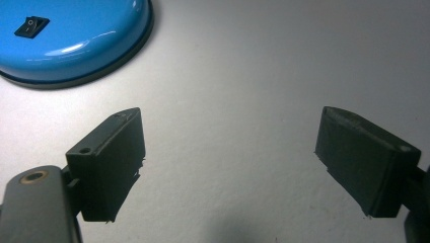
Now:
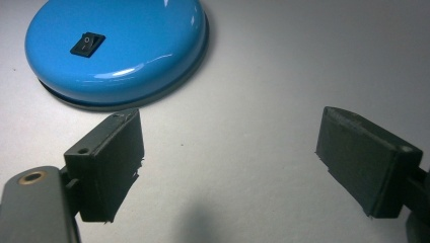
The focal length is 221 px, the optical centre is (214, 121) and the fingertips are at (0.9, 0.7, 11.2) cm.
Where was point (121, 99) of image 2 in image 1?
[70, 75]
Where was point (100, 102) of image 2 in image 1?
[49, 79]
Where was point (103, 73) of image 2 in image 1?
[51, 50]
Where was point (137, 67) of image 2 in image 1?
[84, 42]
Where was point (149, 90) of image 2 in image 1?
[98, 65]
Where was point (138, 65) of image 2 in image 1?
[84, 41]
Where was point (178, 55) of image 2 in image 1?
[123, 31]
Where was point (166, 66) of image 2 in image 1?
[113, 41]
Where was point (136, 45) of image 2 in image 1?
[81, 25]
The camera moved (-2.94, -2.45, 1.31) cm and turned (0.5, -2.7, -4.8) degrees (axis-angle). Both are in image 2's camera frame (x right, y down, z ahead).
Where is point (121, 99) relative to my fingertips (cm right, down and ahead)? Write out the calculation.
Match in image 1: (70, 75)
Lens distortion: small
Corrected for the turn = (70, 75) rotated by (-0.5, 2.7, 4.8) degrees = (89, 67)
Parallax in x = 89 - 121 = -32 px
Pixels from centre = 89 - 214 = -125 px
Depth = (focal length * move right - pixels from centre * move ahead) / parallax = (221 * (-2.94) - (-125) * 1.31) / (-32) = (-649.74 - (-163.75)) / (-32) = -485.99 / (-32) = 15.2 cm
Right of the camera = (x - centre x) * depth / focal length = (121 - 214) * 15.2 / 221 = -6.4 cm
Down from the camera = (y - centre y) * depth / focal length = (99 - 121) * 15.2 / 221 = -1.5 cm
From the fingertips = (right, down, depth) - fingertips = (-6.4, -1.5, 15.2) - (0.9, 0.7, 11.2) = (-7.3, -2.2, 4.0) cm
Between the fingers? no
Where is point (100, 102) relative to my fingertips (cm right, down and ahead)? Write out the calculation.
Match in image 1: (49, 79)
Lens distortion: small
Corrected for the turn = (49, 79) rotated by (-0.5, 2.7, 4.8) degrees = (69, 70)
Parallax in y = 70 - 102 = -32 px
Pixels from centre = 70 - 121 = -51 px
Depth = (focal length * move down - pixels from centre * move ahead) / parallax = (221 * (-2.45) - (-51) * 1.31) / (-32) = (-541.45 - (-66.81)) / (-32) = -474.64 / (-32) = 14.8 cm
Right of the camera = (x - centre x) * depth / focal length = (100 - 214) * 14.8 / 221 = -7.6 cm
Down from the camera = (y - centre y) * depth / focal length = (102 - 121) * 14.8 / 221 = -1.3 cm
From the fingertips = (right, down, depth) - fingertips = (-7.6, -1.3, 14.8) - (0.9, 0.7, 11.2) = (-8.5, -2.0, 3.6) cm
Between the fingers? no
